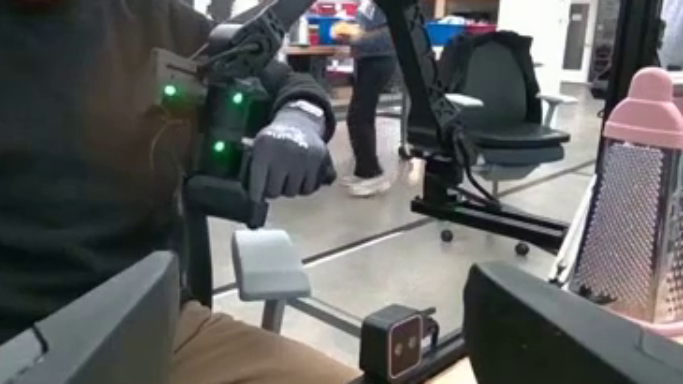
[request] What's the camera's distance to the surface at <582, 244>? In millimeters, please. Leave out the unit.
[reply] 668
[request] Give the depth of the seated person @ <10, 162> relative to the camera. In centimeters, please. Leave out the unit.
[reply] 61.9
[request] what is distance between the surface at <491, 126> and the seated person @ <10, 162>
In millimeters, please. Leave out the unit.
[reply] 3139
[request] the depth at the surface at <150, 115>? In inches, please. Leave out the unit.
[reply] 27.6
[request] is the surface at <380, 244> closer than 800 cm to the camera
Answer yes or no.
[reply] Yes.
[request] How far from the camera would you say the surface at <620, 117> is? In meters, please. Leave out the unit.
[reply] 0.622
